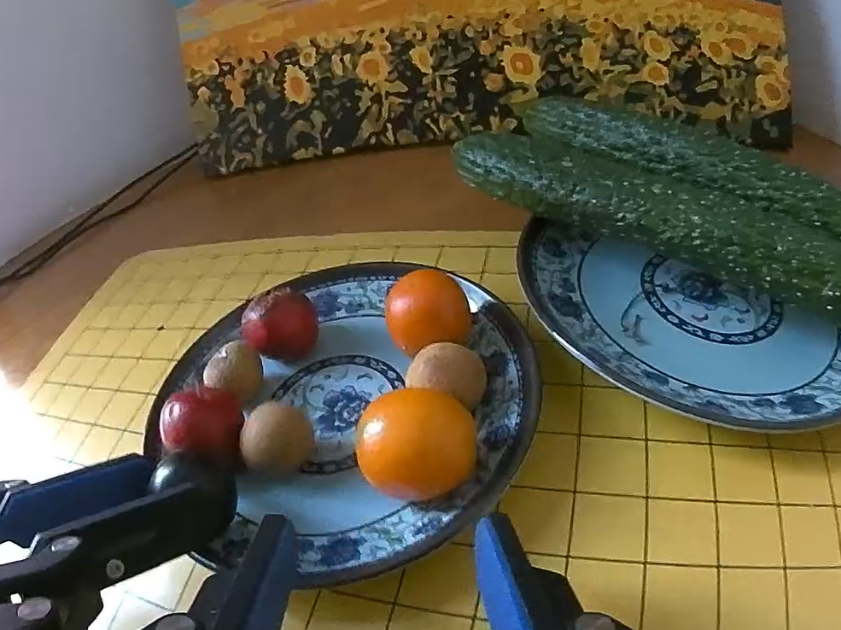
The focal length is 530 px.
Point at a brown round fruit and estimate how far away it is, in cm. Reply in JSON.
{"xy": [446, 368], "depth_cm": 16.4}
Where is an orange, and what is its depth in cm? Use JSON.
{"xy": [418, 440], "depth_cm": 14.1}
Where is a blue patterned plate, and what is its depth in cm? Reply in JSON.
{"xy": [708, 348], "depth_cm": 17.3}
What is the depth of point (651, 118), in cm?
20.1
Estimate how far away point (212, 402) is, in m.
0.17
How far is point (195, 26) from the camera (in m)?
0.34
